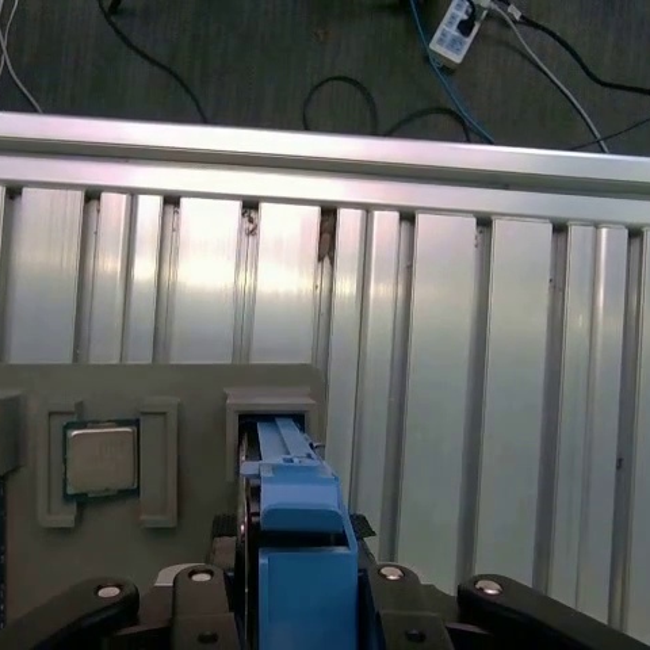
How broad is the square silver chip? 3.2 centimetres
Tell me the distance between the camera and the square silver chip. 25.0 centimetres
